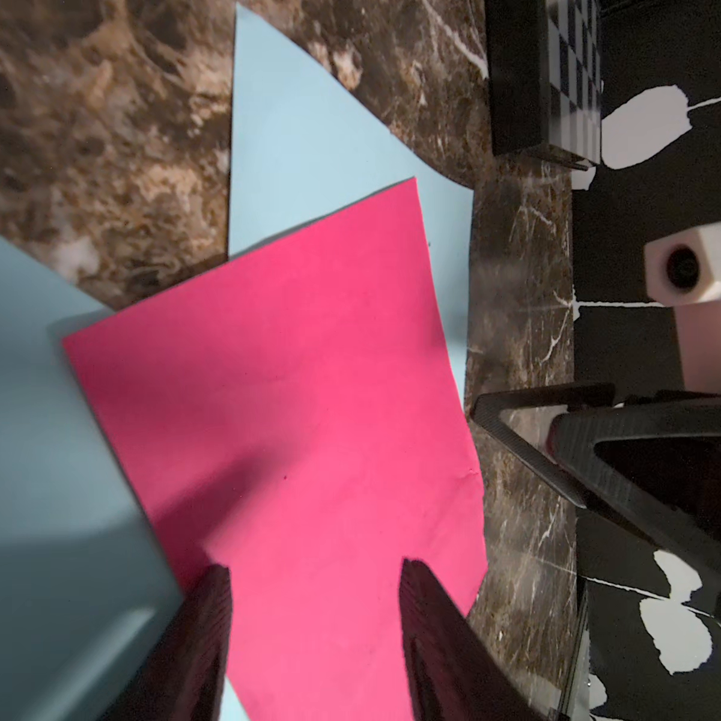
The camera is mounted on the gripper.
From the fingertips, the distance to the blue sheet near (317, 154) comes to 4 inches.
The straight-line distance between the gripper tips and the pink sheet near (269, 386) is 2 inches.
